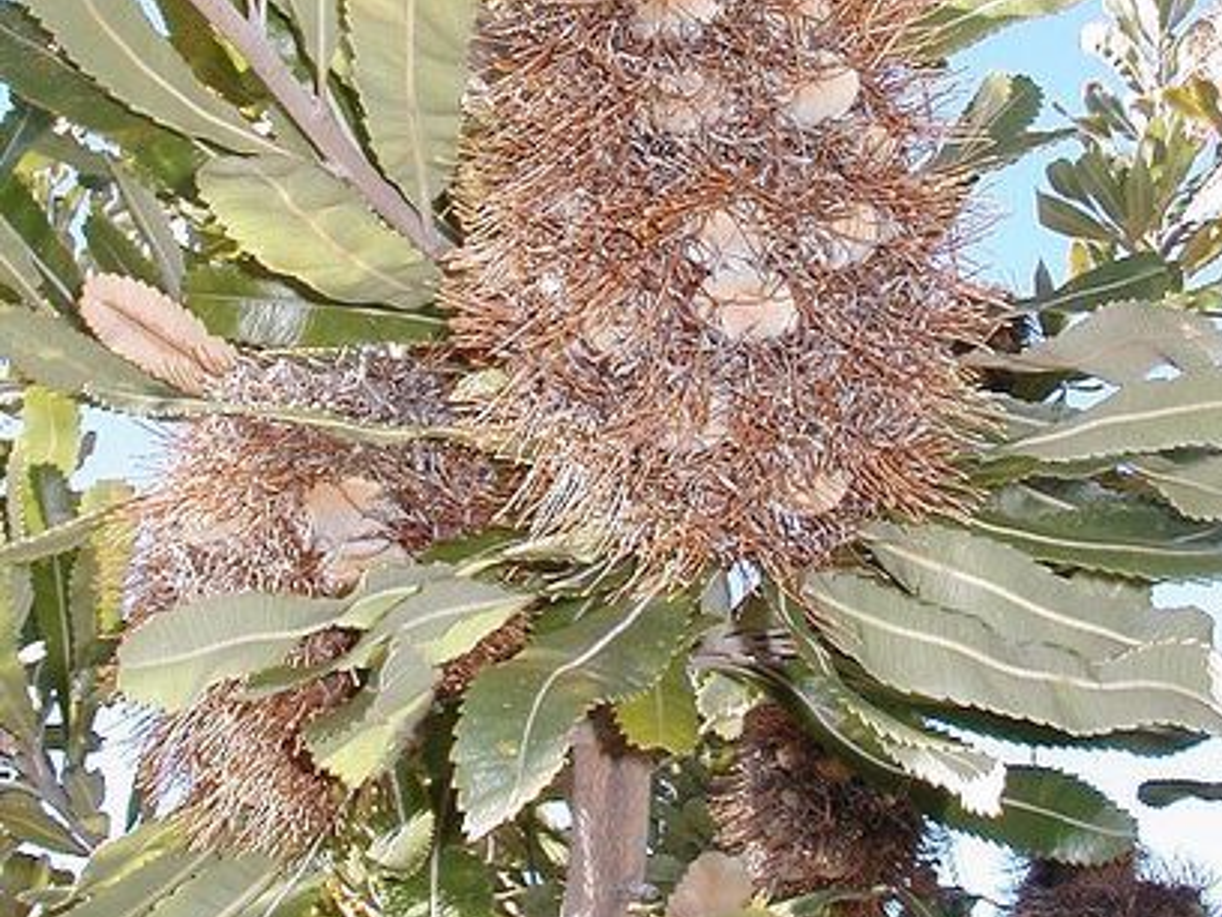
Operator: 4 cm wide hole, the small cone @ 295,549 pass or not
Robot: no
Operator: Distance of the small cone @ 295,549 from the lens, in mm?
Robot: 687 mm or so.
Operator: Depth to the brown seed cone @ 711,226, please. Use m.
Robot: Maybe 0.628 m.
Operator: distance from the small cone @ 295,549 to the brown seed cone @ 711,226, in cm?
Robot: 12.5 cm or so.
